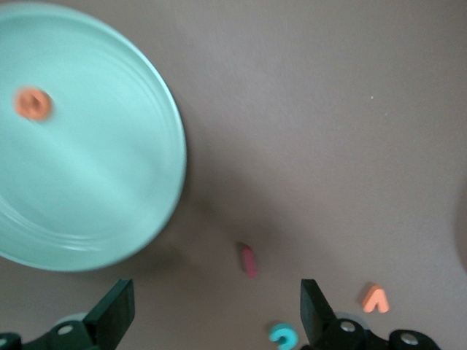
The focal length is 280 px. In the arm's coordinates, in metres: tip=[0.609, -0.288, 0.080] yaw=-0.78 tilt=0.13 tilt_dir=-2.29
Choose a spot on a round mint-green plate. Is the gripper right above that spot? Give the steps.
Round mint-green plate: pixel (109, 197)
Going straight down, the gripper lands at: (223, 226)
Error right in the image ~ -0.095 m
Error up in the image ~ 0.030 m
Image right, in the arm's axes = (cos(yaw), sin(yaw)) = (cos(-0.78), sin(-0.78)) = (0.711, -0.703)
Image up, in the arm's axes = (-sin(yaw), cos(yaw)) = (0.703, 0.711)
Move = error right * image right + error up * image up = -0.095 * (0.711, -0.703) + 0.030 * (0.703, 0.711) = (-0.046, 0.088) m
Target = tip + move = (0.609, -0.288) + (-0.046, 0.088) = (0.563, -0.200) m
Length of the move = sqrt((-0.046)**2 + 0.088**2) = 0.099 m
Lined up (within 0.02 m)? 0.099 >= 0.02, so no
